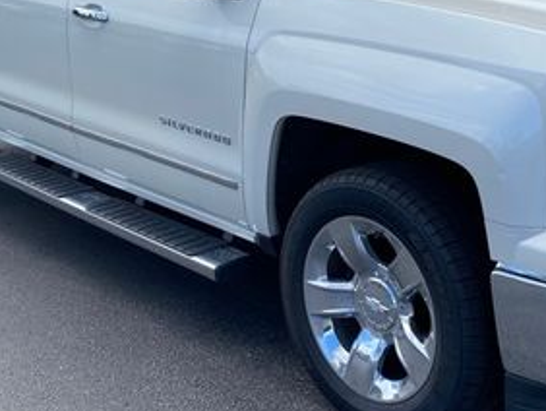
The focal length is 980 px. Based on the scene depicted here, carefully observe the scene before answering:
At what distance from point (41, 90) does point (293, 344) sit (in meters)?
1.83

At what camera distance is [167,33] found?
378cm

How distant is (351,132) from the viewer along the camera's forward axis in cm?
330

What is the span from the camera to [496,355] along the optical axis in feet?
9.52

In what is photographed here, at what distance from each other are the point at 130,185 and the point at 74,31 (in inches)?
28.6

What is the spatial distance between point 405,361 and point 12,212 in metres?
3.47

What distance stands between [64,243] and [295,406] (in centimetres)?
226

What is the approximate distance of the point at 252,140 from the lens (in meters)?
3.45

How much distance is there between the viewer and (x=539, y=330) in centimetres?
260

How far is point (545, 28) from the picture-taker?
2616 mm

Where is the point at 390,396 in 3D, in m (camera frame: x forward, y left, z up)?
(3.21, -0.38, -0.62)

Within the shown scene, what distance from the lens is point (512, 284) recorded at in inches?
103

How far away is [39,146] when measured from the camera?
16.3 ft

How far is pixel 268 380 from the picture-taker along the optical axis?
3.76 metres

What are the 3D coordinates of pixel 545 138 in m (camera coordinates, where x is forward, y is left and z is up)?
(2.51, -0.72, 0.17)

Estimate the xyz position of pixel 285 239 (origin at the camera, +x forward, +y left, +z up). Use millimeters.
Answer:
(3440, -47, -116)

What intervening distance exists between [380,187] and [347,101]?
286 mm

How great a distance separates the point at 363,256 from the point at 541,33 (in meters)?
0.98
